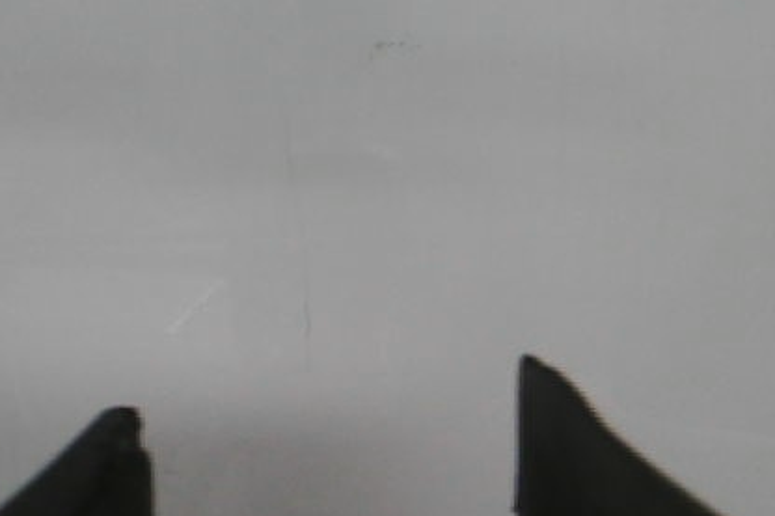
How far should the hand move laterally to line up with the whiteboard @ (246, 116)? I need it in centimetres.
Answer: Left by 2.7 centimetres.
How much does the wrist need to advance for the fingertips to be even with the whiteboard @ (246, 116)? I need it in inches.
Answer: About 6.7 inches.
